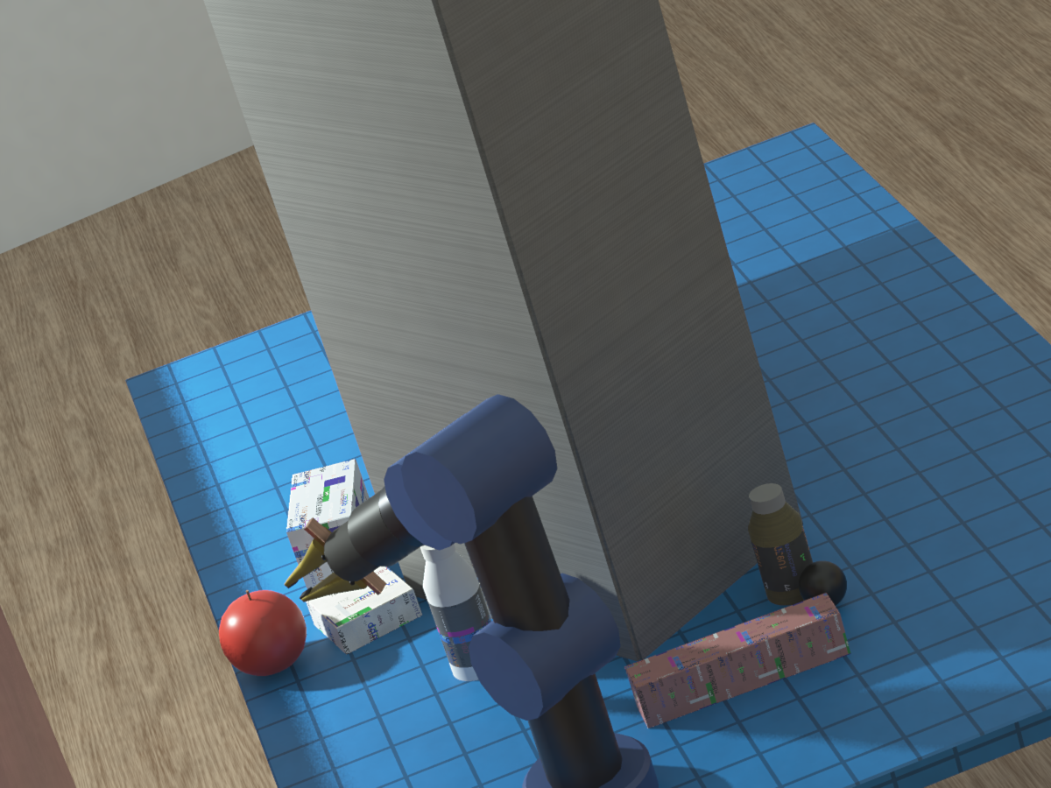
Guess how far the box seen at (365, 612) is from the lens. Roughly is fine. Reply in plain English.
It's 3.0 m away.
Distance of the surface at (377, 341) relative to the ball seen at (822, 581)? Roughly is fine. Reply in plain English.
About 0.5 m, straight-line.
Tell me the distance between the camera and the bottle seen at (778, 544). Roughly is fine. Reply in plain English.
The depth is 2.8 m.
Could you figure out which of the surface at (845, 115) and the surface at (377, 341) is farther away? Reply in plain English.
the surface at (845, 115)
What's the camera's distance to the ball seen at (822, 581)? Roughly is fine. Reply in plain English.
About 2.8 m.
